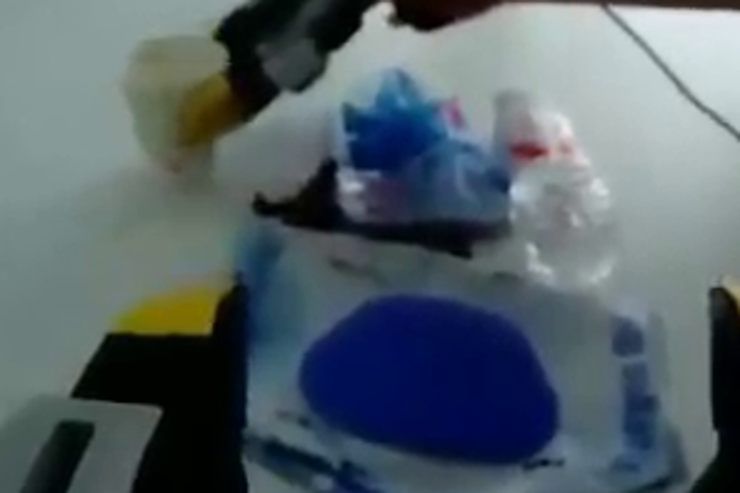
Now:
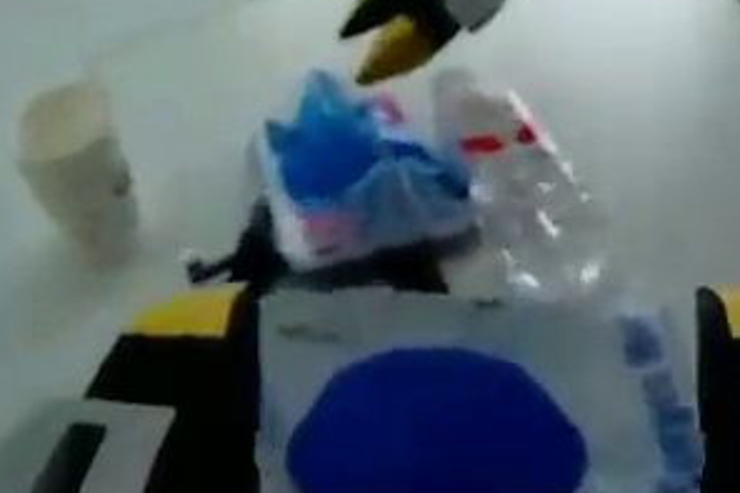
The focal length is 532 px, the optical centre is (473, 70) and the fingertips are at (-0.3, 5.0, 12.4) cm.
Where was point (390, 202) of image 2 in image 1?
[440, 185]
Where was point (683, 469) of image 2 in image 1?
[641, 448]
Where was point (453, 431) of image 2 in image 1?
[452, 373]
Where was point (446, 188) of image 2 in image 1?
[490, 182]
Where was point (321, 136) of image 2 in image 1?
[391, 123]
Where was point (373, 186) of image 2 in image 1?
[429, 170]
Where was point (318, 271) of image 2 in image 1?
[366, 225]
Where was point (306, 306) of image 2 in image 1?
[350, 248]
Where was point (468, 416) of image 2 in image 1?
[467, 363]
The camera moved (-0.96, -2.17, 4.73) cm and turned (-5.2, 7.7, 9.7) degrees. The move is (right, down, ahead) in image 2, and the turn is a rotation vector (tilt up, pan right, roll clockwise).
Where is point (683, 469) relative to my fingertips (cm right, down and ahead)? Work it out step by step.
Same point in image 1: (641, 448)
Lens distortion: too large to triangulate
Depth ≈ 14.9 cm
Right of the camera ≈ 8.0 cm
Down from the camera ≈ 15.3 cm
Offset = (right, down, depth) − fingertips = (8.0, 15.3, 14.9) − (-0.3, 5.0, 12.4) = (8.3, 10.3, 2.5) cm
Between the fingers? no
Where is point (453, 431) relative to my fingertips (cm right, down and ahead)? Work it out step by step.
Same point in image 1: (452, 373)
Lens distortion: too large to triangulate
Depth ≈ 16.9 cm
Right of the camera ≈ -0.8 cm
Down from the camera ≈ 13.8 cm
Offset = (right, down, depth) − fingertips = (-0.8, 13.8, 16.9) − (-0.3, 5.0, 12.4) = (-0.5, 8.8, 4.5) cm
Between the fingers? no
